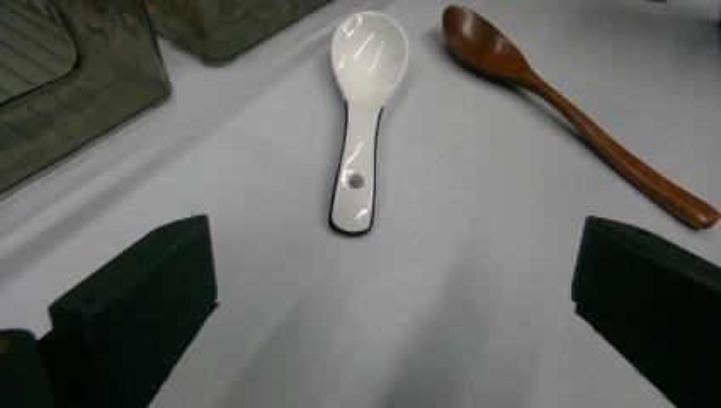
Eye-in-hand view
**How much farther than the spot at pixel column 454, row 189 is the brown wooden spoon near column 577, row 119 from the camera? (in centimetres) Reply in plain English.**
Something like 2.7 centimetres.

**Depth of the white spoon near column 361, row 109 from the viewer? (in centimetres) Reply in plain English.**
17.1 centimetres.

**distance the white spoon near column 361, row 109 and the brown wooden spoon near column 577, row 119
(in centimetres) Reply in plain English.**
Best guess: 11.7 centimetres.

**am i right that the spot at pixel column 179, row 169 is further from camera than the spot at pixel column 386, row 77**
no

